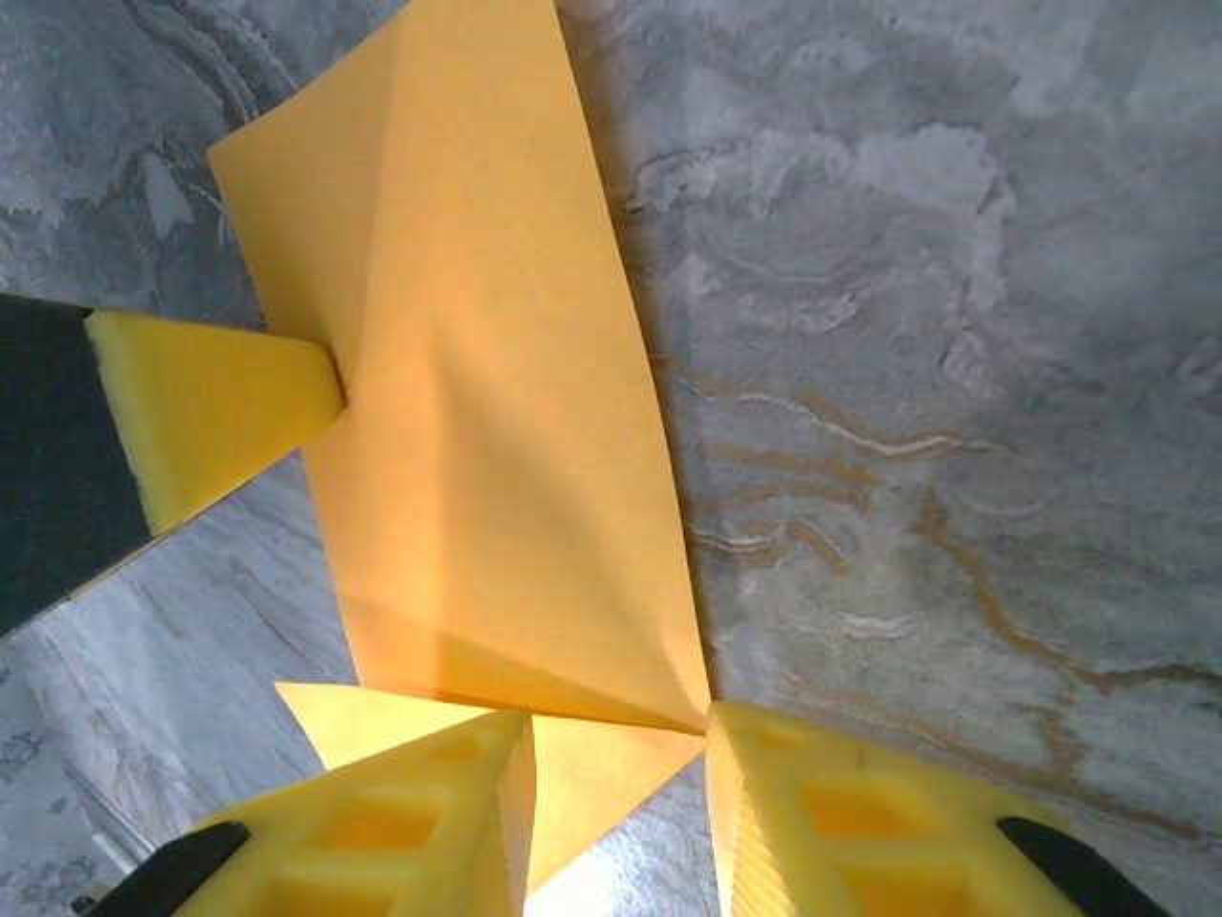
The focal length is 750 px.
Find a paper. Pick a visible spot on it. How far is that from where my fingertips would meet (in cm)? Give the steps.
Where the fingertips would meet: pixel (622, 741), depth: about 9.3 cm
Paper: pixel (417, 209), depth: about 11.0 cm
Forward = object depth - fingertip depth = 11.0 - 9.3 = 1.7 cm
Right of the fingertips: about -3.0 cm
Down from the fingertips: about -7.2 cm
Straight-line distance = sqrt(forward^2 + right^2 + down^2) = sqrt(1.7^2 + (-3.0)^2 + (-7.2)^2) = 8.0 cm
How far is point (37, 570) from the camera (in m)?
0.107
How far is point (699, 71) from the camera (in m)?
0.078
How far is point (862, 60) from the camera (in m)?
0.068
